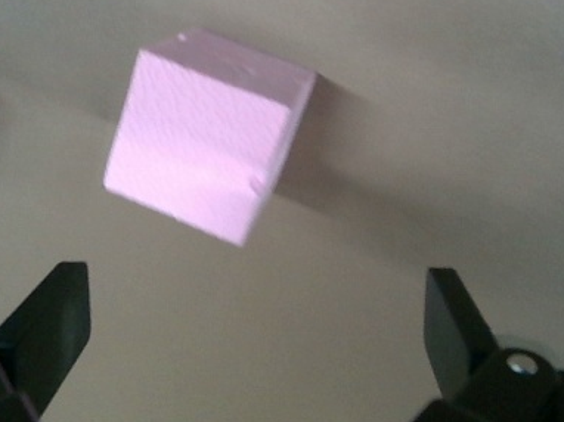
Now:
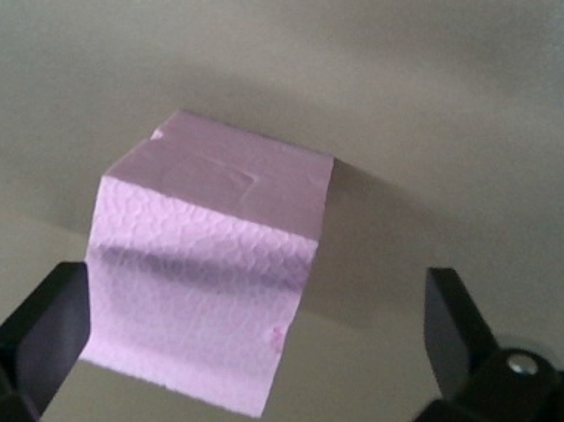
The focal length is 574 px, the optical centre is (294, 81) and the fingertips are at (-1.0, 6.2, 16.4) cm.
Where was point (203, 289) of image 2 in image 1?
[204, 140]
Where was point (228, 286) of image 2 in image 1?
[222, 139]
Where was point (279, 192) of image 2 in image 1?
[269, 81]
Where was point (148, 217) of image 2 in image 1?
[169, 81]
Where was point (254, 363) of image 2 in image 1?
[237, 200]
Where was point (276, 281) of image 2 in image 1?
[258, 136]
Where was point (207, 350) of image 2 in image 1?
[204, 188]
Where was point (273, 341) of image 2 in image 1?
[252, 183]
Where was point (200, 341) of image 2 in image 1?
[199, 181]
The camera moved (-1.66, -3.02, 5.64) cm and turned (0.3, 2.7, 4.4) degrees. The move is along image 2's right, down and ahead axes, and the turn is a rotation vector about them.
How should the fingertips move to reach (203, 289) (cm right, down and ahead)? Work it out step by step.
Match in image 1: (204, 140)
Lens distortion: small
Corrected for the turn = (204, 140) rotated by (-0.3, -2.7, -4.4) degrees = (181, 151)
Shift in y = 151 − 289 = -138 px
Pixels from centre = 151 − 81 = 70 px
Depth = (focal length × move down − pixels from centre × move ahead) / shift = (574 × (-3.02) − 70 × 5.64) / (-138) = (-1733.48 − 394.8) / (-138) = -2128.28 / (-138) = 15.4 cm
Right of the camera = (x − centre x) × depth / focal length = (203 − 294) × 15.4 / 574 = -2.4 cm
Down from the camera = (y − centre y) × depth / focal length = (289 − 81) × 15.4 / 574 = 5.6 cm
From the fingertips = (right, down, depth) − fingertips = (-2.4, 5.6, 15.4) − (-1.0, 6.2, 16.4) = (-1.4, -0.6, -1.0) cm
Between the fingers? yes
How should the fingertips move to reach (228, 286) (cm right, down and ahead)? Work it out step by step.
Match in image 1: (222, 139)
Lens distortion: small
Corrected for the turn = (222, 139) rotated by (-0.3, -2.7, -4.4) degrees = (199, 149)
Shift in y = 149 − 286 = -137 px
Pixels from centre = 149 − 81 = 68 px
Depth = (focal length × move down − pixels from centre × move ahead) / shift = (574 × (-3.02) − 68 × 5.64) / (-137) = (-1733.48 − 383.52) / (-137) = -2117 / (-137) = 15.5 cm
Right of the camera = (x − centre x) × depth / focal length = (228 − 294) × 15.5 / 574 = -1.8 cm
Down from the camera = (y − centre y) × depth / focal length = (286 − 81) × 15.5 / 574 = 5.5 cm
From the fingertips = (right, down, depth) − fingertips = (-1.8, 5.5, 15.5) − (-1.0, 6.2, 16.4) = (-0.8, -0.7, -0.9) cm
Between the fingers? yes
